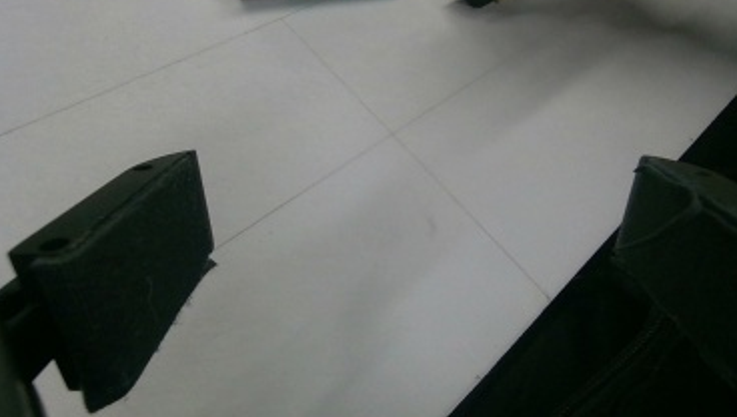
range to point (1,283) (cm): 16
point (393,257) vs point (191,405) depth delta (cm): 4
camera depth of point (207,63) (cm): 22
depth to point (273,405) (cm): 15
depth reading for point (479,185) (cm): 21
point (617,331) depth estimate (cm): 20
